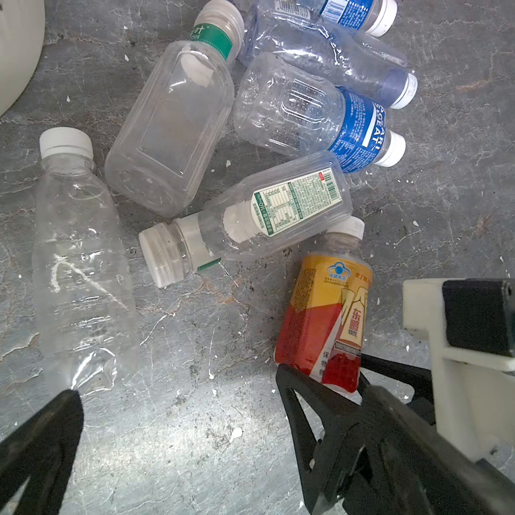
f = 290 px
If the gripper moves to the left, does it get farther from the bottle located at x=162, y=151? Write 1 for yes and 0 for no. 0
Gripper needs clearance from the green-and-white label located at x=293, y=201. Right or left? left
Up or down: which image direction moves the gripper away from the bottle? down
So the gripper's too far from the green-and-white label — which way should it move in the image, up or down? up
